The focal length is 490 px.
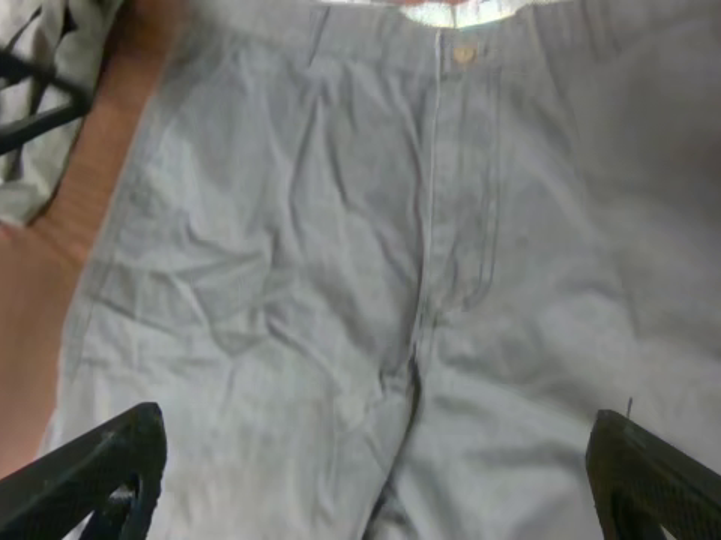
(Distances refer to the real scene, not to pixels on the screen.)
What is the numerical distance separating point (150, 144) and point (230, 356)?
0.192m

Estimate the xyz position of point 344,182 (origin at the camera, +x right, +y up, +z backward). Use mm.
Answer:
(-11, 63, -353)

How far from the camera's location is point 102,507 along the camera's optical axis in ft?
0.267

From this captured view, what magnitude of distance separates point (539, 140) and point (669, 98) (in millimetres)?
80

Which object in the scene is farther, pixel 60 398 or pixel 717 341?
pixel 60 398

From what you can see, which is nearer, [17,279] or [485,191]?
[485,191]

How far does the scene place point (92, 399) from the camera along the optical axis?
392 millimetres

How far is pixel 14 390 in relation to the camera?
417 millimetres

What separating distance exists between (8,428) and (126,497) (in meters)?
0.424

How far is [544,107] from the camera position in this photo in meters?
0.317

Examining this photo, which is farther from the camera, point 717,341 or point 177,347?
point 177,347

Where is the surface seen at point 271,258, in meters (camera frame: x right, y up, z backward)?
(-0.065, 0.008, -0.362)

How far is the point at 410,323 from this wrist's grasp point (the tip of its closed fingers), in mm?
231

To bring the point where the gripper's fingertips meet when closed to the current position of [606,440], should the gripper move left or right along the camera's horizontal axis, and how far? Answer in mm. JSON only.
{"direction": "right", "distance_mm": 42}

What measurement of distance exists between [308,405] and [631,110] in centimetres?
28.6

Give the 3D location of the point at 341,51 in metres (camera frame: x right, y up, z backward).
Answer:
(-0.014, 0.166, -0.369)

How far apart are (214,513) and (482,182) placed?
0.297 meters

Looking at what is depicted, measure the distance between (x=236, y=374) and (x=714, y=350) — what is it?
30.5cm

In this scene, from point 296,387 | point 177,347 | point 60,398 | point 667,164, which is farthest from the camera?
point 60,398

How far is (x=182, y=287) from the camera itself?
381 millimetres

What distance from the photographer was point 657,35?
0.301 meters

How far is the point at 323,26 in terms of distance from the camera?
1.236ft

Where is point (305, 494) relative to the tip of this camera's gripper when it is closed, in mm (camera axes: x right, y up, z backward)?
(-40, -117, -234)

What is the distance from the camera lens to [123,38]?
0.437 metres

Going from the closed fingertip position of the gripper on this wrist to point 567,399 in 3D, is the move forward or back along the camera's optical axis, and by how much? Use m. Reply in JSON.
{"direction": "forward", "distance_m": 0.193}

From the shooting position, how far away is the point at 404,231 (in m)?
0.334

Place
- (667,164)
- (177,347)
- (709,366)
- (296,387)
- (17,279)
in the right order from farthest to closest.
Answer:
1. (17,279)
2. (177,347)
3. (296,387)
4. (667,164)
5. (709,366)
